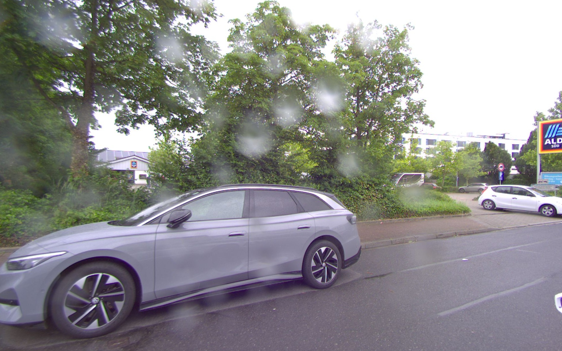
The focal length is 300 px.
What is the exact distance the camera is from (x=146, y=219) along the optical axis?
338 centimetres

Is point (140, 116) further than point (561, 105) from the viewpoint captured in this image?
No

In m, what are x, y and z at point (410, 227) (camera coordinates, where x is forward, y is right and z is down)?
(9.64, 4.23, 1.65)

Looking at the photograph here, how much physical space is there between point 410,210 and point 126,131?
1205 centimetres

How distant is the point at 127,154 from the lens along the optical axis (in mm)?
61495

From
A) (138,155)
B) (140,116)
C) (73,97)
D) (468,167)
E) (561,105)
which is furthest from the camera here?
(138,155)

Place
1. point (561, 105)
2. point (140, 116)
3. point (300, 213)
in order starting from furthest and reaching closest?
1. point (561, 105)
2. point (140, 116)
3. point (300, 213)

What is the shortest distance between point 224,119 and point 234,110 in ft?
1.66

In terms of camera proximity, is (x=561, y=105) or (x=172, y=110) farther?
(x=561, y=105)

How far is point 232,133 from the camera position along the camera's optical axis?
9.43 m

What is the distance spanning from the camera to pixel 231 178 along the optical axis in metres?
8.43

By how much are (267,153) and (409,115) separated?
7140 millimetres

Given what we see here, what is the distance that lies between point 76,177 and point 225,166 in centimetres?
431

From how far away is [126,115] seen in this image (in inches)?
483

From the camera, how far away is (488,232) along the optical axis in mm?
9436

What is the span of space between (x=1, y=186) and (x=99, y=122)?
6.09 meters

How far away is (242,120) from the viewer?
32.1 feet

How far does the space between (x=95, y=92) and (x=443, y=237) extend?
11.7 m

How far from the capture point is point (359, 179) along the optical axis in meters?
10.9

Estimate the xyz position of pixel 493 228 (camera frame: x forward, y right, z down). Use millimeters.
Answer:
(10221, 7393, 1777)

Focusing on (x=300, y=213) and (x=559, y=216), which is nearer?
(x=300, y=213)

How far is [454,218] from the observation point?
1190 cm

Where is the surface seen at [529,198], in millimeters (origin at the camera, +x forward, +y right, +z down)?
(15430, 13017, 1170)
